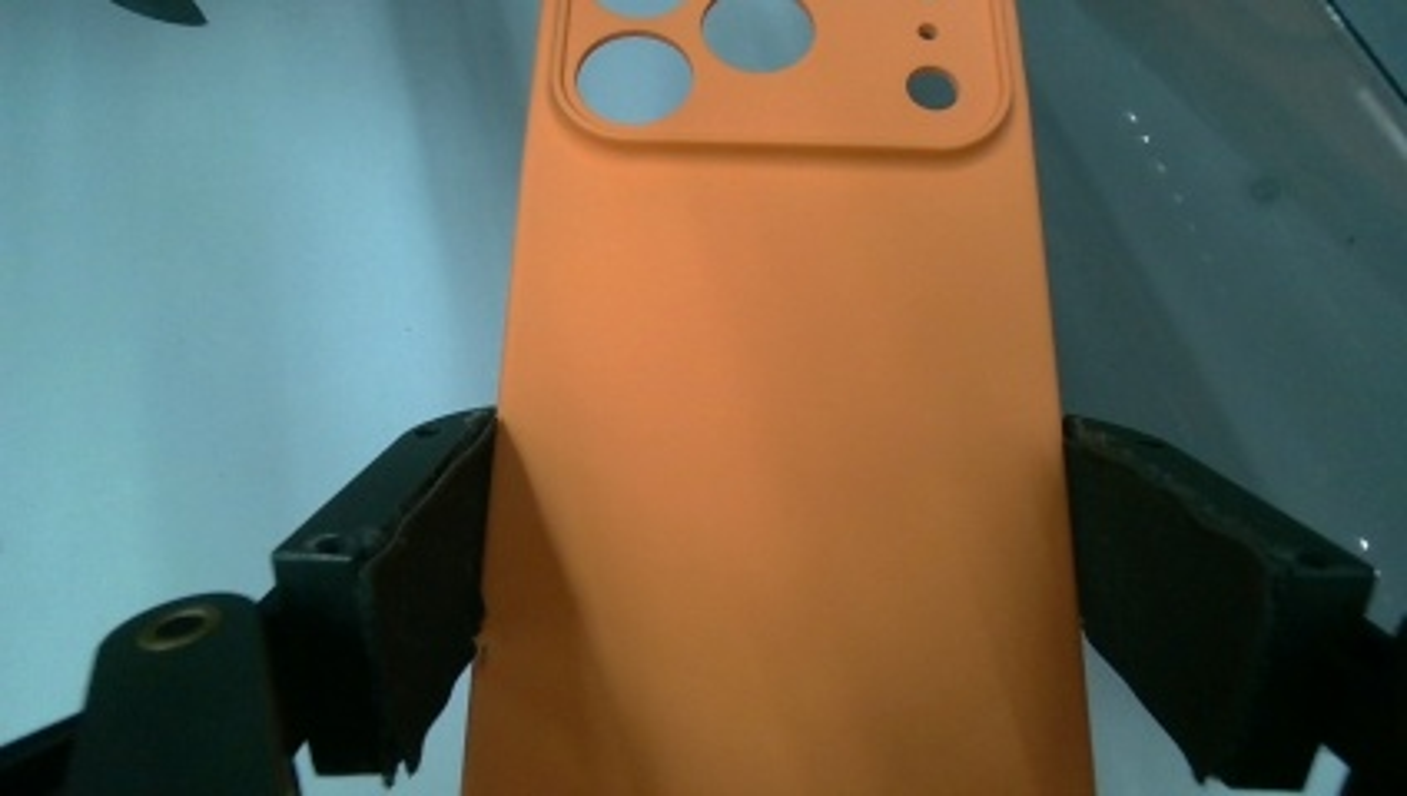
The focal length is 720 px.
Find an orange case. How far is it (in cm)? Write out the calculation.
Location: (778, 575)
Edges: (502, 398), (1056, 398)
Apparent span = 1056 - 502 = 554 px
Actual span ≈ 6.5 cm
Distance = focal length × actual span / apparent span = 720 × 6.5 / 554 = 8.4 cm
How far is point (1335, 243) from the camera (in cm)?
17.8
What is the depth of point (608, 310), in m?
0.087
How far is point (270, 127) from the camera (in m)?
0.196
